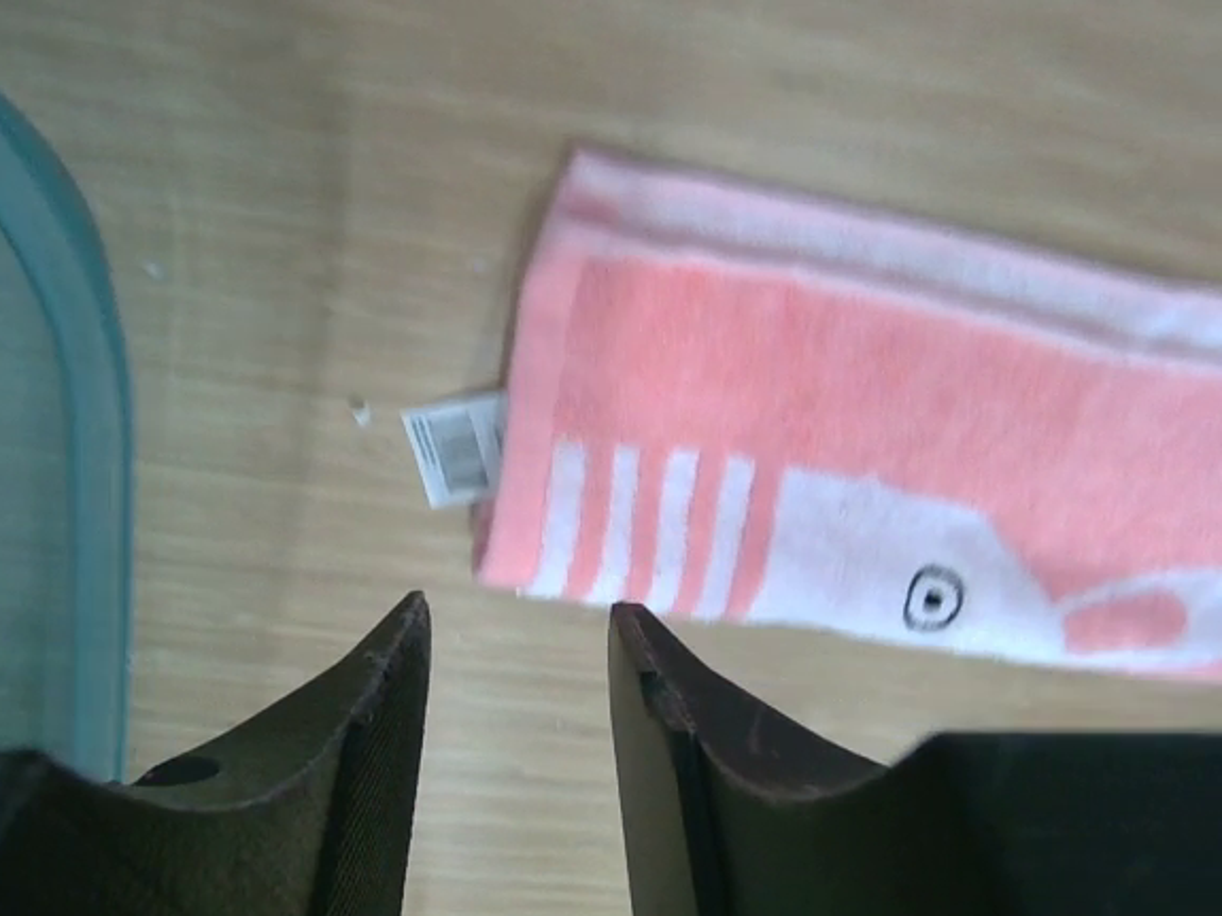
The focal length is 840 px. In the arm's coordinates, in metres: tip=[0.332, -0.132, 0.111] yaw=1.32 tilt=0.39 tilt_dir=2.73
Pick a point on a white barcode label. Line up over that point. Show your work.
White barcode label: pixel (453, 434)
Where the gripper would land: (504, 413)
Error right in the image ≈ -0.015 m
Error up in the image ≈ -0.007 m
Image right, in the arm's axes = (cos(yaw), sin(yaw)) = (cos(1.32), sin(1.32)) = (0.248, 0.969)
Image up, in the arm's axes = (-sin(yaw), cos(yaw)) = (-0.969, 0.248)
Move = error right × image right + error up × image up = -0.015 × (0.248, 0.969) + (-0.007) × (-0.969, 0.248) = (0.003, -0.016) m
New position = tip + move = (0.332, -0.132) + (0.003, -0.016) = (0.335, -0.148) m
Distance to move = √(0.003² + (-0.016)²) = 0.016 m
Lined up to begin with (within 0.02 m)? 0.016 < 0.02, so yes
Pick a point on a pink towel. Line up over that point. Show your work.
Pink towel: pixel (808, 413)
Where the gripper would land: (504, 413)
Error right in the image ≈ 0.088 m
Error up in the image ≈ -0.001 m
Image right, in the arm's axes = (cos(yaw), sin(yaw)) = (cos(1.32), sin(1.32)) = (0.248, 0.969)
Image up, in the arm's axes = (-sin(yaw), cos(yaw)) = (-0.969, 0.248)
Move = error right × image right + error up × image up = 0.088 × (0.248, 0.969) + (-0.001) × (-0.969, 0.248) = (0.023, 0.085) m
New position = tip + move = (0.332, -0.132) + (0.023, 0.085) = (0.355, -0.047) m
Distance to move = √(0.023² + 0.085²) = 0.088 m
Lined up to begin with (within 0.02 m)? 0.088 ≥ 0.02, so no
